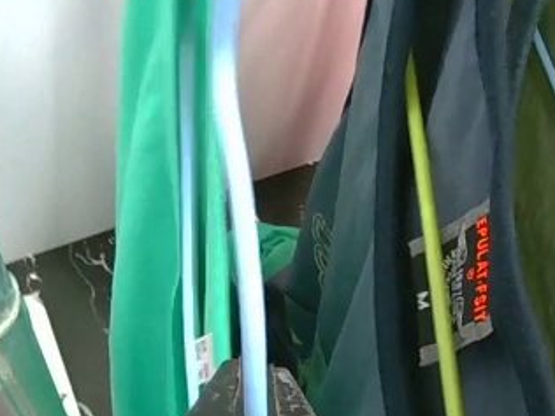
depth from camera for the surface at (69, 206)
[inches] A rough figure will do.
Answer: 22 in
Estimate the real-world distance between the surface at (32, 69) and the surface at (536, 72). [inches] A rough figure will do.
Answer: 12 in
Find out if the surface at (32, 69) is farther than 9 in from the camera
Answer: Yep
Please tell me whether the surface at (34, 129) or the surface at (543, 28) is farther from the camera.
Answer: The surface at (34, 129)
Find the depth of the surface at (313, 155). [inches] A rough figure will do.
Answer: 26 in
